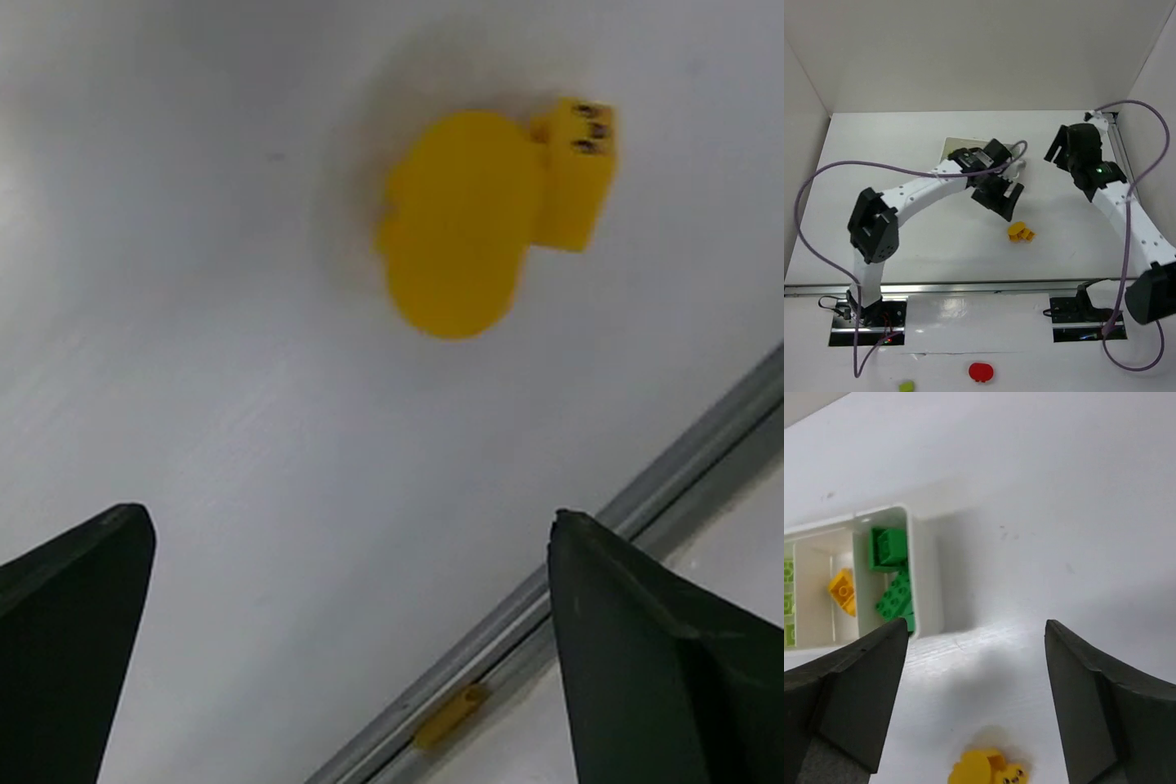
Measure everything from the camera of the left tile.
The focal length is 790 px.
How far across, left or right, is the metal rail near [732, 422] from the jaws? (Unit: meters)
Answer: My estimate is 0.158 meters to the right.
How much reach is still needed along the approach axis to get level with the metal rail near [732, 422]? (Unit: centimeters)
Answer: 13.6 centimeters along the approach axis.
